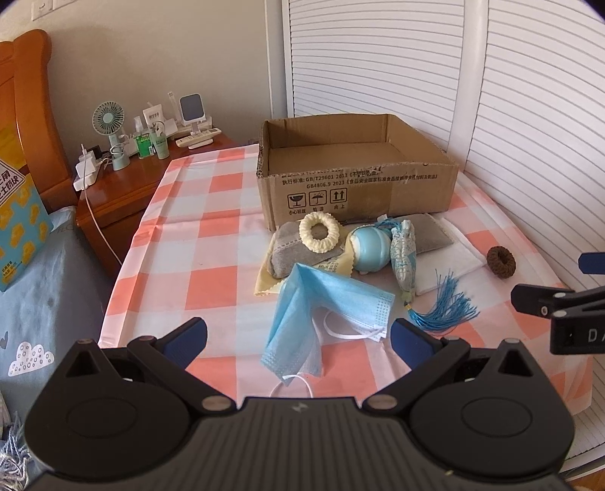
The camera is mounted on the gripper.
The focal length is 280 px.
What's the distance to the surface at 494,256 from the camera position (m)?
0.269 m.
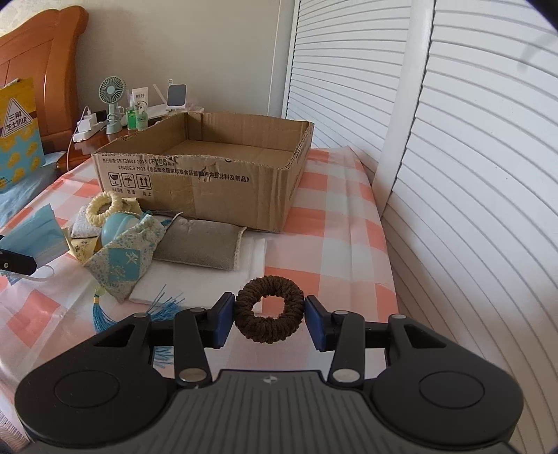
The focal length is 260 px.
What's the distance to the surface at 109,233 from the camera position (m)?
0.212 m.
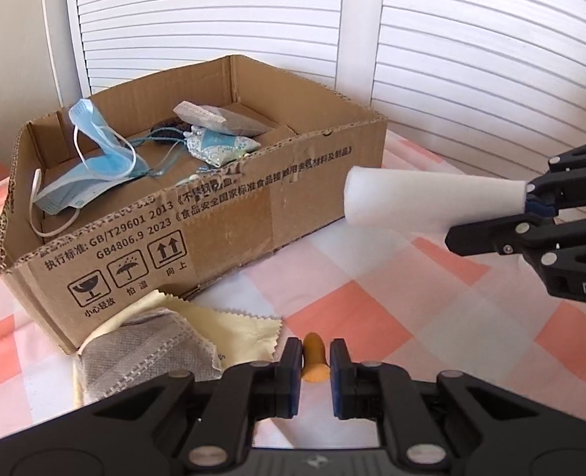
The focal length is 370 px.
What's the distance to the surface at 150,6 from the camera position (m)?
0.579 m.
